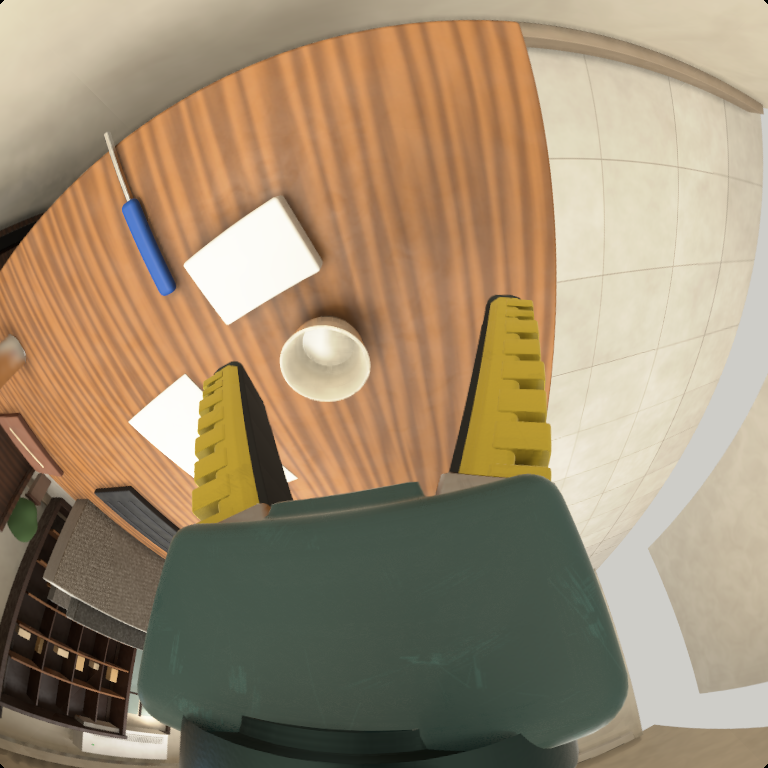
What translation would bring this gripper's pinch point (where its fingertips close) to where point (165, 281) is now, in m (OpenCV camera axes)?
(-0.247, -0.107, 0.169)

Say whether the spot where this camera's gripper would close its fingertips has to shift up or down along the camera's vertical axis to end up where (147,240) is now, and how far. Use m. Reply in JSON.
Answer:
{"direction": "up", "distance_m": 0.150}

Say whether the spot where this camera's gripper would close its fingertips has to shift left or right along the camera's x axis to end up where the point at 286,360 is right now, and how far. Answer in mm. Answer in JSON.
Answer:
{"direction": "left", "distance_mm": 101}

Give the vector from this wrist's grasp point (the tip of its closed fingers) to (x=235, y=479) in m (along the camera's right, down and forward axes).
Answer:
(-0.031, 0.038, -0.062)

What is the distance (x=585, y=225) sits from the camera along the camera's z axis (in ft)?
3.295

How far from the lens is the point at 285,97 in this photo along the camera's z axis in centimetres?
22.0

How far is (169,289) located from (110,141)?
0.208m

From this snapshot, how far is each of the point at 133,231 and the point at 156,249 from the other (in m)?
0.038

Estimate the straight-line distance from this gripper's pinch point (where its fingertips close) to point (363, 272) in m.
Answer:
0.233

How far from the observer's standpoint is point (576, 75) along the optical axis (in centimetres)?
63.4

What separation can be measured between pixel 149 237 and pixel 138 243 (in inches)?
0.62

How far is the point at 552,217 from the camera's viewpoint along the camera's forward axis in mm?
308

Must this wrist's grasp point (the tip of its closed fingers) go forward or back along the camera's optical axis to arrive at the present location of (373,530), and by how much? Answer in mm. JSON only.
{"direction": "back", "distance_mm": 93}

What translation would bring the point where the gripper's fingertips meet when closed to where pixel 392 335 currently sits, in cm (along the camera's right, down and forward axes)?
(1.9, -4.7, 25.6)

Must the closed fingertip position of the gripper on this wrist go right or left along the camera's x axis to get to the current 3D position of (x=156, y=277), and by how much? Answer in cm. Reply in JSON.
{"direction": "left", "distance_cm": 25.8}

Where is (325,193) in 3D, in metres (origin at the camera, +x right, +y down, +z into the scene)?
(-0.059, -0.193, 0.288)

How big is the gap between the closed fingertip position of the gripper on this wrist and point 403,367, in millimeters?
287

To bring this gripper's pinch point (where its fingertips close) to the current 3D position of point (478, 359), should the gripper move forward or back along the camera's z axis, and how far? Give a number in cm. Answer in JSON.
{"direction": "back", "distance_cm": 4.3}

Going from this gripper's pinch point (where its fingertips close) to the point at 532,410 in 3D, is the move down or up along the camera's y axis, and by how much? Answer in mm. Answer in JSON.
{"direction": "down", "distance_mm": 19}

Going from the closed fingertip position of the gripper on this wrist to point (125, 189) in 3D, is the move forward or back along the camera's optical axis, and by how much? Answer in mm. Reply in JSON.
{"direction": "forward", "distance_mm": 100}
